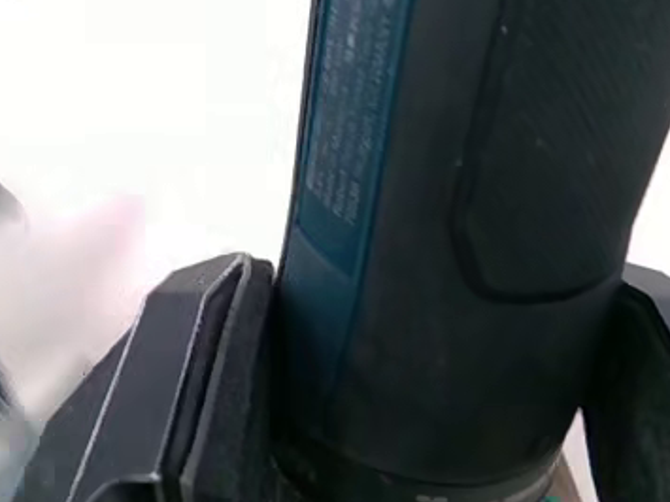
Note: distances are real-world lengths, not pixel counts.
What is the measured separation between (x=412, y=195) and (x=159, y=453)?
2.9 centimetres

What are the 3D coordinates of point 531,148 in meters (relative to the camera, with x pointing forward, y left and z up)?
(0.060, -0.016, 0.008)

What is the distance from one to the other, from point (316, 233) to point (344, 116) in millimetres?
12

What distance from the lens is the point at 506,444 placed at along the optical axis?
7.5 cm

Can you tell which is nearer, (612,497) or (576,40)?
(576,40)

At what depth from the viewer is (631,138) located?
6.2 cm

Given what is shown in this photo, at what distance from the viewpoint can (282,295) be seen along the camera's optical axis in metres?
0.080

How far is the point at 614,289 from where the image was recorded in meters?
0.074

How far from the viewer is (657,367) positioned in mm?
70

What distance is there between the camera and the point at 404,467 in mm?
76

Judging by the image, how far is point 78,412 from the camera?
0.207 ft

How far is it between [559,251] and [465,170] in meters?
0.012

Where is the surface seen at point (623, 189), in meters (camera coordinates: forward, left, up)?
(0.065, -0.025, 0.005)

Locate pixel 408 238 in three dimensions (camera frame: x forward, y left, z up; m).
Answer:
(0.064, -0.006, 0.001)

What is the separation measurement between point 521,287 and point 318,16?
0.031 metres

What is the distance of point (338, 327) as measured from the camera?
7.2 cm

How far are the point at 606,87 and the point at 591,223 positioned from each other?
0.012 meters

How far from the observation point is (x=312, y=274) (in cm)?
7.3
